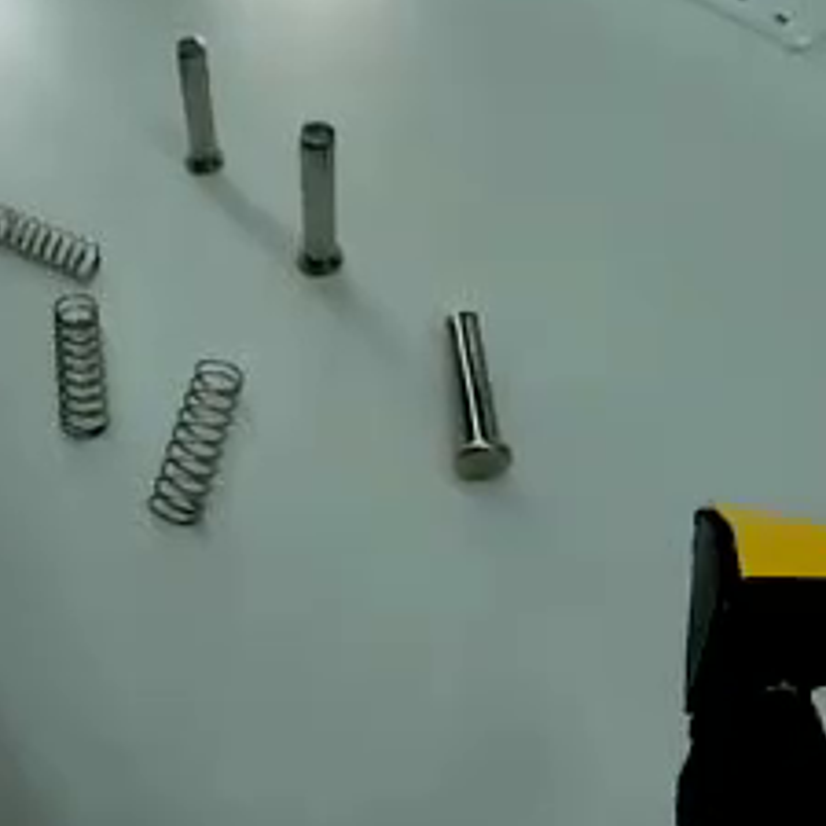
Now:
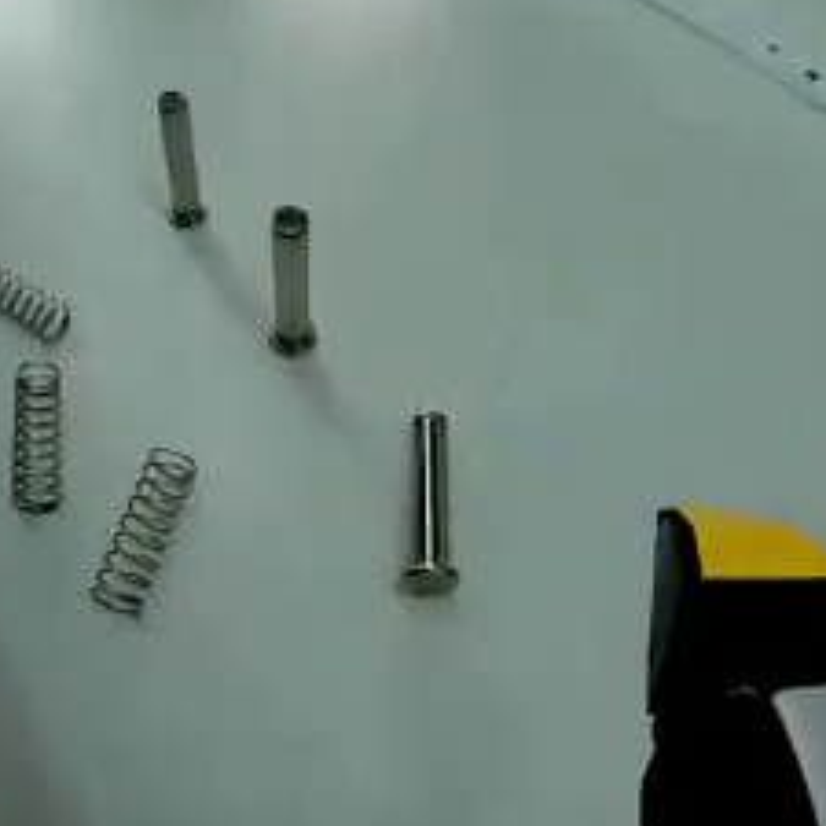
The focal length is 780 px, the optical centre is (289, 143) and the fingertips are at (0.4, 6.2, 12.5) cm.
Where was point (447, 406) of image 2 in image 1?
[476, 307]
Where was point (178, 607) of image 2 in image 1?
[233, 510]
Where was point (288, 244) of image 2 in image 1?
[316, 157]
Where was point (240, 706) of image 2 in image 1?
[306, 600]
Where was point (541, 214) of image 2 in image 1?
[541, 147]
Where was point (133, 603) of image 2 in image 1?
[190, 511]
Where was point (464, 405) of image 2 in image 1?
[491, 309]
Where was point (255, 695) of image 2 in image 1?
[319, 588]
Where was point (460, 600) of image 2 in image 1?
[512, 479]
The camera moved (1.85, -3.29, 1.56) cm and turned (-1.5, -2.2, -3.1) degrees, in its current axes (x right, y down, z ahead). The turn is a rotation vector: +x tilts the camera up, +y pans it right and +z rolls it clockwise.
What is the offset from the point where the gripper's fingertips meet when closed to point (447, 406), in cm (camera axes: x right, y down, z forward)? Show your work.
Match in image 1: (476, 307)
Lens distortion: too large to triangulate
Depth by eye ≈ 24.8 cm
Right of the camera ≈ 5.3 cm
Down from the camera ≈ 8.8 cm
From the fingertips = (right, down, depth) - fingertips = (5.3, 8.8, 24.8) - (0.4, 6.2, 12.5) = (4.9, 2.6, 12.3) cm
Between the fingers? no
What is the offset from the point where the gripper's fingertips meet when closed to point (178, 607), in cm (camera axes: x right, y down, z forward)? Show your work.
Match in image 1: (233, 510)
Lens distortion: too large to triangulate
Depth by eye ≈ 19.2 cm
Right of the camera ≈ -3.2 cm
Down from the camera ≈ 13.2 cm
From the fingertips = (right, down, depth) - fingertips = (-3.2, 13.2, 19.2) - (0.4, 6.2, 12.5) = (-3.6, 7.0, 6.7) cm
Between the fingers? no
